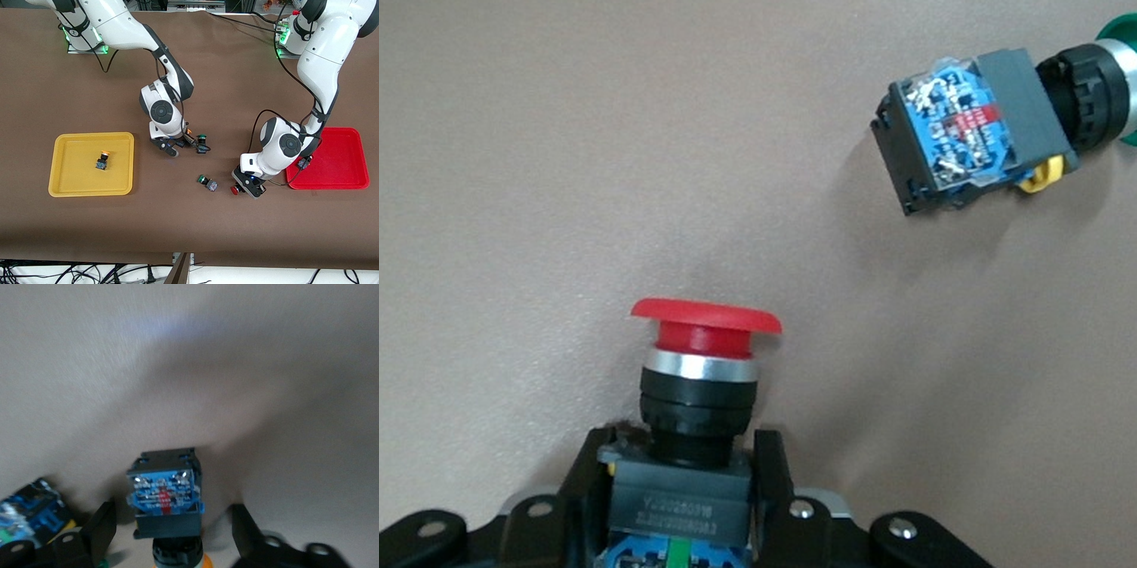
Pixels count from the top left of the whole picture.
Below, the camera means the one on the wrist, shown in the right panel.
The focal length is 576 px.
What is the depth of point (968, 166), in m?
0.153
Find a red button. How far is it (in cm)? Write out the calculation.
Location: (703, 317)
Edges: (701, 354), (708, 304)
Size in pixels = √((708 − 701)² + (354 − 304)²) = 50 px
Real size ≈ 1.2 cm
Depth = focal length × real size / size in pixels = 576 × 1.2 / 50 = 13.8 cm
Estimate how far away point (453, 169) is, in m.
0.178
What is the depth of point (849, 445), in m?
0.163
